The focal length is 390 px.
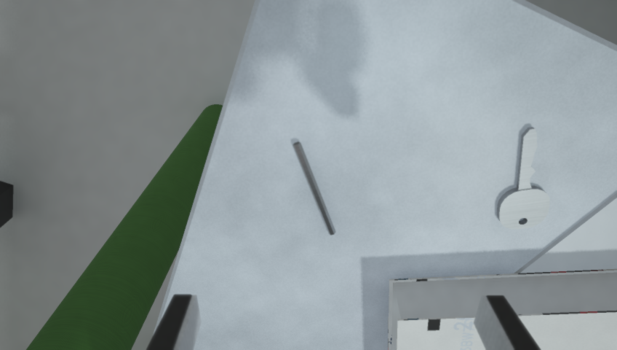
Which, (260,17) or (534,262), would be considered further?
(534,262)

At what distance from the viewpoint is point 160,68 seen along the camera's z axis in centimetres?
89.0

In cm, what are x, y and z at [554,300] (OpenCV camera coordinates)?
(11.8, 6.0, 18.7)

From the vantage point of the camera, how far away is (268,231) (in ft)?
0.643

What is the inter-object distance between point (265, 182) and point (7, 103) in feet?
3.451

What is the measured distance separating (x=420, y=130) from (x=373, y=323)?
122 millimetres

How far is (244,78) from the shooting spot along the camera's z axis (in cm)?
15.8

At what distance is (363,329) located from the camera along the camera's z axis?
230 millimetres

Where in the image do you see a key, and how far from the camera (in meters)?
(524, 194), 0.178 meters

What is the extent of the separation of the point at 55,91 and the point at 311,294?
96.4cm

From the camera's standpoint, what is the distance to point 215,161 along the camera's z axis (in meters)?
0.177

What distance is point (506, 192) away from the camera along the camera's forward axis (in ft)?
0.591

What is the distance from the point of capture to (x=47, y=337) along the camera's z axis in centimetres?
36.8

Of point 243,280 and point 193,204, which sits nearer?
point 193,204

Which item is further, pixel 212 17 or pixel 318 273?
pixel 212 17

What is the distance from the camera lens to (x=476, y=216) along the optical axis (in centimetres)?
18.8

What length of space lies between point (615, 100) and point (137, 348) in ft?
5.139

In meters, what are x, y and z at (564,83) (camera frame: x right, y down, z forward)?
(0.102, -0.036, 0.155)
